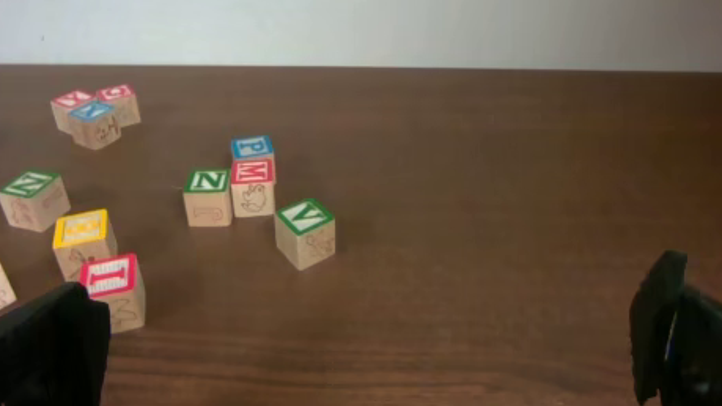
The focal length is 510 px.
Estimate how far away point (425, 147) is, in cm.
47.3
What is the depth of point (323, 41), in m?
0.61
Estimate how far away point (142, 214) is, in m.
0.38
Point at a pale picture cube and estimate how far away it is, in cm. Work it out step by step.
Location: (30, 197)
Opposite edges: (22, 175), (48, 227)
Size in pixels = √((48 - 22)² + (227 - 175)²) = 58 px
True size ≈ 4.2 cm
Depth = focal length × true size / size in pixels = 510 × 4.2 / 58 = 36.9 cm
